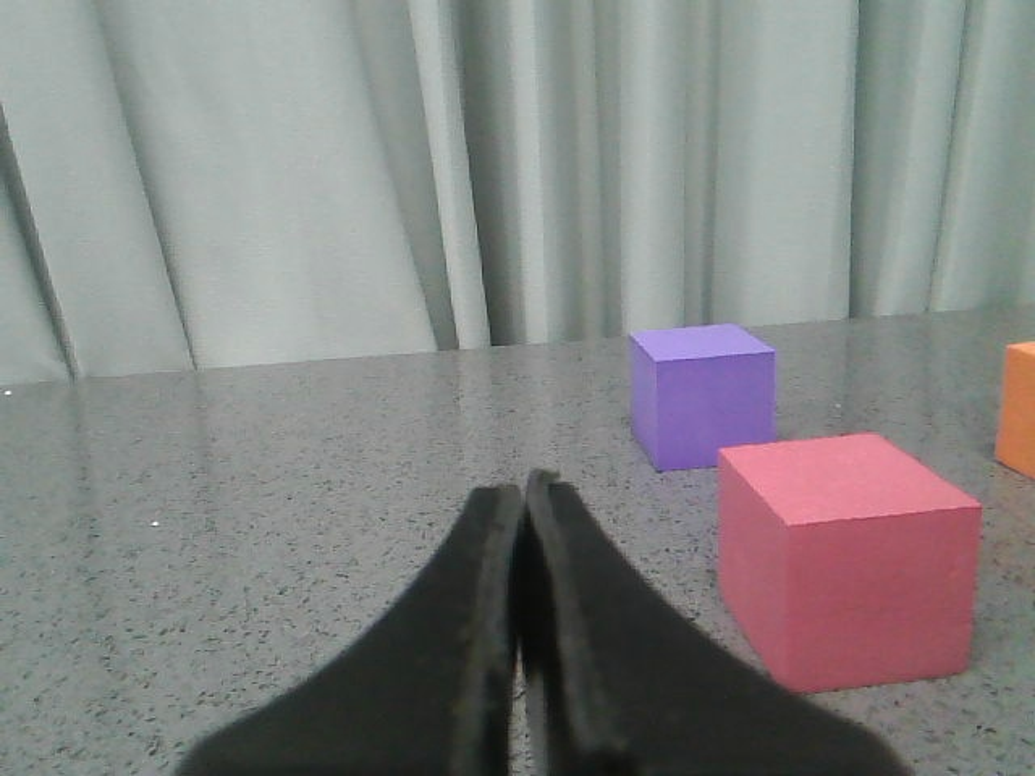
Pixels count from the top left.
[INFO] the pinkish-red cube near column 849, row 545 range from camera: 9 inches
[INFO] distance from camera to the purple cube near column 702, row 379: 16 inches
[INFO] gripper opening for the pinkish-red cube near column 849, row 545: 3 inches
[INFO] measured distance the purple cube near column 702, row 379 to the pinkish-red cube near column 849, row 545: 7 inches
